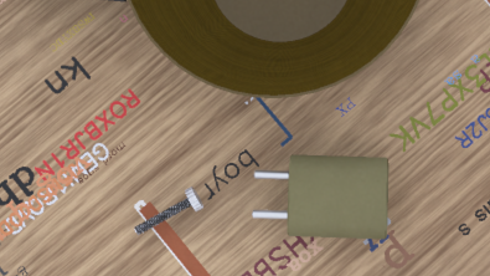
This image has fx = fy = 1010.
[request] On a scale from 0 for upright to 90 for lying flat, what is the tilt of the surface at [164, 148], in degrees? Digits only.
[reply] 90
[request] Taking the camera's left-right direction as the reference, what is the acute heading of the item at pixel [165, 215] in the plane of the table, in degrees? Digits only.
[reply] 29
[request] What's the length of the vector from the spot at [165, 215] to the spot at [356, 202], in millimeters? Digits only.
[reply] 93
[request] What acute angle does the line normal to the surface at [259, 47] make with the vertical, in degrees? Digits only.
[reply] 52
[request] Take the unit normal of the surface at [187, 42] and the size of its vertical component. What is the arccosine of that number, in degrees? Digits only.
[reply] 58
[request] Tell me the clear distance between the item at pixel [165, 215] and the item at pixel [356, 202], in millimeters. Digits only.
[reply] 25
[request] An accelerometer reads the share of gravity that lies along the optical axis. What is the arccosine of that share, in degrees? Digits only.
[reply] 7
